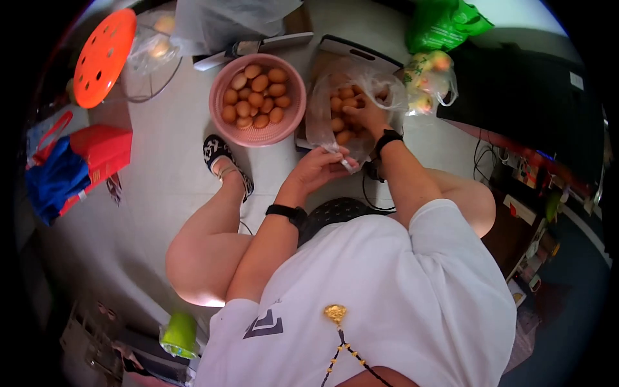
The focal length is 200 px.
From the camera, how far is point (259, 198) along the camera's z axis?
706 millimetres

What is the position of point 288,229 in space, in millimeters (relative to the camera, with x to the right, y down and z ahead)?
(-50, 40, 353)

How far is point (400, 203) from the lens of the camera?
349mm

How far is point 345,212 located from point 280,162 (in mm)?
280

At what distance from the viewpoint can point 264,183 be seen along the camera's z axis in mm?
688

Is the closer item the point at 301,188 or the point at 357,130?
the point at 301,188

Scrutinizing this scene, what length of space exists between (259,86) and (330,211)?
1.528ft

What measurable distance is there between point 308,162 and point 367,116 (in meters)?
0.18

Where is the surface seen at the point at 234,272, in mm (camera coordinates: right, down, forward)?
(-132, 104, 289)

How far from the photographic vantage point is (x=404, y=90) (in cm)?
36.8

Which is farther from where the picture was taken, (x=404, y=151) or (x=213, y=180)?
(x=213, y=180)

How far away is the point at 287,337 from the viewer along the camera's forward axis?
0.15 meters

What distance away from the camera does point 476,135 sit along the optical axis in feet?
2.28

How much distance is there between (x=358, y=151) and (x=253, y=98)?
0.33m

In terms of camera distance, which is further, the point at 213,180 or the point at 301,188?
the point at 213,180

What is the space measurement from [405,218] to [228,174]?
1.618 feet

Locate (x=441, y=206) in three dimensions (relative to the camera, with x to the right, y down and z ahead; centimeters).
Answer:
(19.1, -0.2, 25.8)

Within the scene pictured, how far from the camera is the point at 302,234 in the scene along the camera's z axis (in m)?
0.40

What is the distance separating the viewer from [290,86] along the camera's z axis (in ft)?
1.67

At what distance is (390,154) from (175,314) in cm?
144.9

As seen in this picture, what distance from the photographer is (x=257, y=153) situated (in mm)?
630
